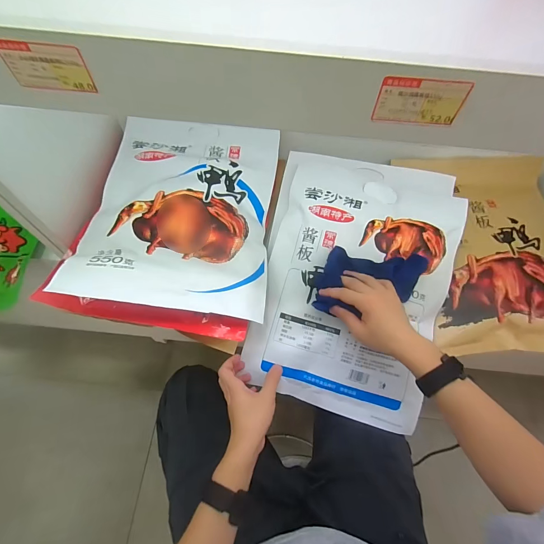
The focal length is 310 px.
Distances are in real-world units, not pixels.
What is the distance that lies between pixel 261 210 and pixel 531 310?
505mm

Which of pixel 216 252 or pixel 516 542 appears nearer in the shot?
pixel 516 542

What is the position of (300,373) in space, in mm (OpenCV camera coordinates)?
(49, 175, 541)

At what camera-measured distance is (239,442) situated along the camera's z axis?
41.3 centimetres

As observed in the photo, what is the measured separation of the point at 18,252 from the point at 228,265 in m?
0.407

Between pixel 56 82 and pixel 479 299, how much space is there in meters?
0.653

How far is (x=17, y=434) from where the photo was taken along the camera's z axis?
1168 mm

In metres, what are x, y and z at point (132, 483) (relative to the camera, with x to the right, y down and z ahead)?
(-0.427, 0.647, 0.962)

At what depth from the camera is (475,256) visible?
1.915ft

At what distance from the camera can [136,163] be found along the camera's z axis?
607mm

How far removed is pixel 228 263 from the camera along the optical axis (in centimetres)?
51.3

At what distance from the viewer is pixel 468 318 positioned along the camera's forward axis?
21.41 inches

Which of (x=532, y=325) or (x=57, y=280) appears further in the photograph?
(x=532, y=325)

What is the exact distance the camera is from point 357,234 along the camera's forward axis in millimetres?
544

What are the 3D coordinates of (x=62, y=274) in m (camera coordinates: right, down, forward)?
(-0.310, 0.004, 0.464)

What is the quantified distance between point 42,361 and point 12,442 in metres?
0.311

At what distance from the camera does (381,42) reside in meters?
0.653

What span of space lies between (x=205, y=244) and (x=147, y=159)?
9.24 inches

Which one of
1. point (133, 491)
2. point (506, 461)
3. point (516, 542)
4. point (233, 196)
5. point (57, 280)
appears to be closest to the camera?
point (516, 542)

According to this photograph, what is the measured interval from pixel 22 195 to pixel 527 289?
85.5 centimetres

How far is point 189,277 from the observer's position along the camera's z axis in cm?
48.4

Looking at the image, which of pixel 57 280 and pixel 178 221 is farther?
pixel 178 221

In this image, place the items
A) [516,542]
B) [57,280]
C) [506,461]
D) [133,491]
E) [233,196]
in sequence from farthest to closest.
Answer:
[133,491] → [233,196] → [57,280] → [506,461] → [516,542]
